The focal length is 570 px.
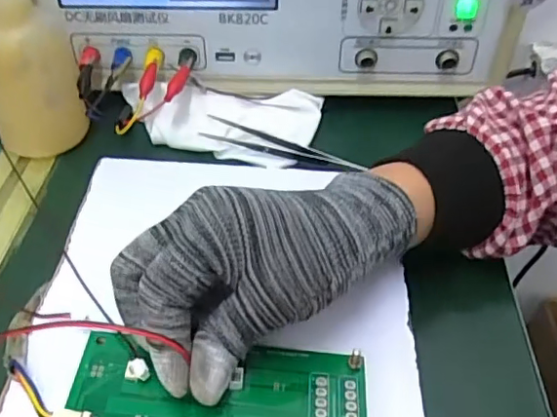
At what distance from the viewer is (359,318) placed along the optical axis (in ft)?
1.016

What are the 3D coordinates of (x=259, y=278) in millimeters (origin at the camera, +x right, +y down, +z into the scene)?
(-8, 30, 247)

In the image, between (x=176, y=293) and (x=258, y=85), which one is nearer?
(x=176, y=293)

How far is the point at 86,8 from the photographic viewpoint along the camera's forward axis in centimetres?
40.2

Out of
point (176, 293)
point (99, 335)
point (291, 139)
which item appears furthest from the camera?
point (291, 139)

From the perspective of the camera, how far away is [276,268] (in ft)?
0.806

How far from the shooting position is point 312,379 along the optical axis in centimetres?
27.4

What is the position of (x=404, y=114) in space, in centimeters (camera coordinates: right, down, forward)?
(9.6, -7.2, 44.3)

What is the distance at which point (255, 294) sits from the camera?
249 millimetres

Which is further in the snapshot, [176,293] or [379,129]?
[379,129]

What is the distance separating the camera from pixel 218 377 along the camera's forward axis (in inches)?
9.78

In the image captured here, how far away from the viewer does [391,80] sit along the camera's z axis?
1.425 feet

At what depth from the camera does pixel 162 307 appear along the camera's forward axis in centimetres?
23.8

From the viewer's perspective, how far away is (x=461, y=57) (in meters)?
0.425

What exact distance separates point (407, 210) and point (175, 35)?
234 mm

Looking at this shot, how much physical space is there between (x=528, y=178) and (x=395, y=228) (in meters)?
0.097

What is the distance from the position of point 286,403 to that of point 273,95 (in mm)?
244

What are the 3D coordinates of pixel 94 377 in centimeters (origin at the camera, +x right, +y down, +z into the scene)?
(-8.7, 7.9, 26.9)

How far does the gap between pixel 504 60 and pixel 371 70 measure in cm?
9.5

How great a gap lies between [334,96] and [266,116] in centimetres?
5.6

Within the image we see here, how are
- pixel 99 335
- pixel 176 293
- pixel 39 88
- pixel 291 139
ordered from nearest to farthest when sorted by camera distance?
pixel 176 293 < pixel 99 335 < pixel 39 88 < pixel 291 139

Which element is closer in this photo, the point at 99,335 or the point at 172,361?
the point at 172,361

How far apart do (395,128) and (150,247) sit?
0.252 m
